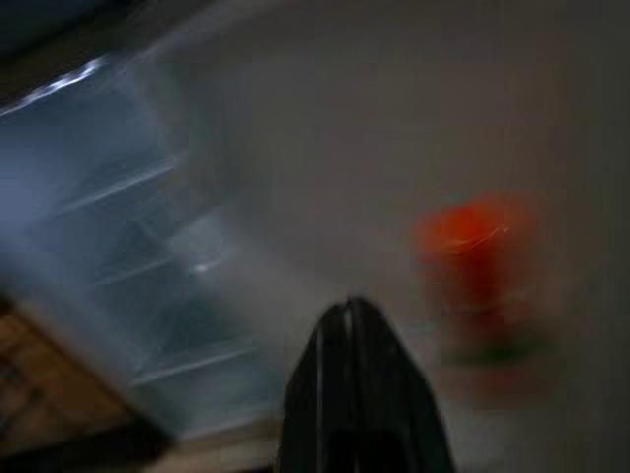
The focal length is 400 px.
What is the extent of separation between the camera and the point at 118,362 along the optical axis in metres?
0.88

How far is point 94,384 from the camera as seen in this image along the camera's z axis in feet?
2.97

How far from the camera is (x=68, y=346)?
33.91 inches

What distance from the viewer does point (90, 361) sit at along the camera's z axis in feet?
2.87

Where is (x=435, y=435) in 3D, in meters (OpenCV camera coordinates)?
(0.022, 0.037, 0.071)

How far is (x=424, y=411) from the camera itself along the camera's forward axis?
2.93 inches

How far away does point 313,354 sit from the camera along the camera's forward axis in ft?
0.28

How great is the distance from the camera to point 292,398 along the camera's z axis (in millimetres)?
79

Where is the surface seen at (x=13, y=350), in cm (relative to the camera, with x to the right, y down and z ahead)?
(-67.5, 26.5, 88.2)

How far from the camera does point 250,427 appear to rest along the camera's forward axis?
89.1cm

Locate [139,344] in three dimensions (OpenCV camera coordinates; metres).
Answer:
(-0.385, 0.246, 0.861)

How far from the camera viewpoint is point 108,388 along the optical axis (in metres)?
0.91

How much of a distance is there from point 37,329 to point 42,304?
65 mm
